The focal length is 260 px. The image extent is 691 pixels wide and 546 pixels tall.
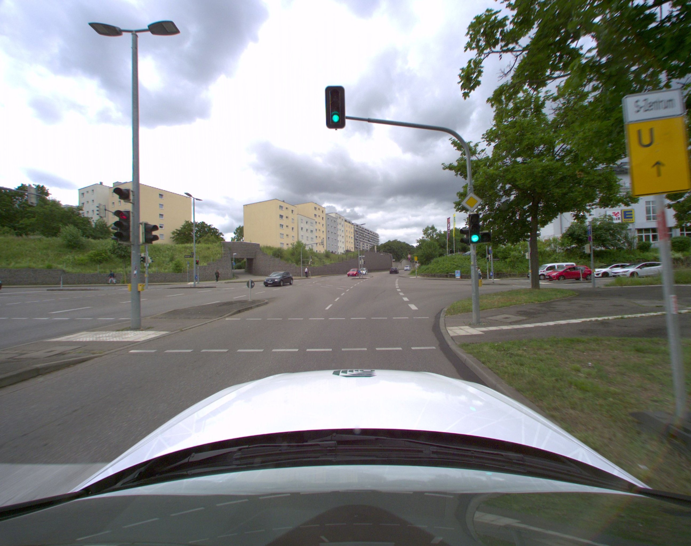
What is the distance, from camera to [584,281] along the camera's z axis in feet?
72.6

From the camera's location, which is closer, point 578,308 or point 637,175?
point 637,175

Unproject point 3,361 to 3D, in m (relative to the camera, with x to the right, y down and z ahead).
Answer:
(-5.73, 1.47, 4.28)

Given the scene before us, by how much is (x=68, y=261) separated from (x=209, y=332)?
138 ft

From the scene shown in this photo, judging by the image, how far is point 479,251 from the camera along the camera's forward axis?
38.7m

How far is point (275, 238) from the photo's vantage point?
7114 centimetres

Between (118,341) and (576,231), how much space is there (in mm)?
46002

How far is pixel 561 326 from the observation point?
6183mm

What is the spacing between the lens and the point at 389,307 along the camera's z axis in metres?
11.1

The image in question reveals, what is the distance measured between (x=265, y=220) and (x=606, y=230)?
229 feet

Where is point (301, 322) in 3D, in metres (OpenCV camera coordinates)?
(-1.48, 1.55, 7.90)

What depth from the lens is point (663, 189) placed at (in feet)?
6.99

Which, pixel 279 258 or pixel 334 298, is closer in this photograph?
pixel 334 298

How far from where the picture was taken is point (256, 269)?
1909 inches

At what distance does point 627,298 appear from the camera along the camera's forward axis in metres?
9.39

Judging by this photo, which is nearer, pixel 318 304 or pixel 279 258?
pixel 318 304

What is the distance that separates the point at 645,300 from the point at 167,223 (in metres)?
85.5

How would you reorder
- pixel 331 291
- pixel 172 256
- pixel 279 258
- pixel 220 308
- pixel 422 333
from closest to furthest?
pixel 422 333, pixel 220 308, pixel 331 291, pixel 172 256, pixel 279 258

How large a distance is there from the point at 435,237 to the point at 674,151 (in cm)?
5333

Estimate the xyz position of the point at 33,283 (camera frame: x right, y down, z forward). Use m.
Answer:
(-35.96, 1.37, 29.36)

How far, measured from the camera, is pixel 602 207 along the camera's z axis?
13.9 meters

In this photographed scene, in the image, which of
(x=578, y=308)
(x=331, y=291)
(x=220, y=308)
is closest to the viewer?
(x=578, y=308)

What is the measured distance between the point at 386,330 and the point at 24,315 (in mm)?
12619
